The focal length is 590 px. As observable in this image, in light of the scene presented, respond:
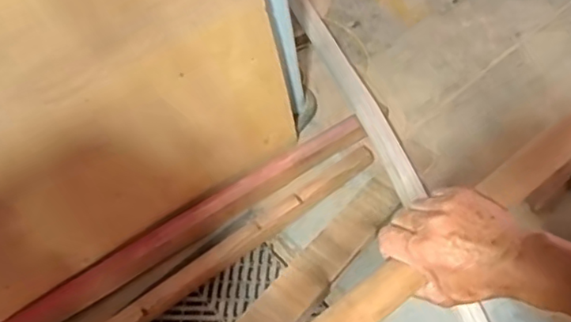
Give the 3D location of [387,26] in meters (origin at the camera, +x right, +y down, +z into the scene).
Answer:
(0.342, -0.450, 1.951)

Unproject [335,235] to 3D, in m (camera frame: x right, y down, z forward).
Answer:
(0.129, 0.188, 1.483)

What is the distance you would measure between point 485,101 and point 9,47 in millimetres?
1218

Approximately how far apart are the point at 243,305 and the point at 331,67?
72.5cm

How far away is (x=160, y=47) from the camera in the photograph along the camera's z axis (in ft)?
4.127

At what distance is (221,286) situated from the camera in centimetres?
152.8

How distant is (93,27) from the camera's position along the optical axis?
3.787 ft

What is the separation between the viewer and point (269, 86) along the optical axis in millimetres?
1487

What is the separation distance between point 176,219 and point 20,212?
0.363 metres

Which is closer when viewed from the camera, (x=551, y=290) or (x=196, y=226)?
(x=551, y=290)

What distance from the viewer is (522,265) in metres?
0.419

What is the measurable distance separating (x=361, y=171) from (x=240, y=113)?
374mm

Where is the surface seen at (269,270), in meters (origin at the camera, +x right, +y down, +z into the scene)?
(-0.039, 0.284, 1.532)

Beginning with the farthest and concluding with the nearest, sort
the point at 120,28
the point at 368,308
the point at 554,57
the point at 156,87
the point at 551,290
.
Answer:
1. the point at 554,57
2. the point at 156,87
3. the point at 120,28
4. the point at 368,308
5. the point at 551,290

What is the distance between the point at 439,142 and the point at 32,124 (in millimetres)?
1051

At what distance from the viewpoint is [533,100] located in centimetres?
162.9

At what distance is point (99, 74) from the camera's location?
1.216m

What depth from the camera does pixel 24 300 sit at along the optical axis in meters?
1.503

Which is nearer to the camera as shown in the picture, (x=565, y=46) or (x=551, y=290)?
(x=551, y=290)

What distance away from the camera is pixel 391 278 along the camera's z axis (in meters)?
0.470

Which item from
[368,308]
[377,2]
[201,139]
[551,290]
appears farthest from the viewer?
[377,2]

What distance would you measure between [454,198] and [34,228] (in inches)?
46.77
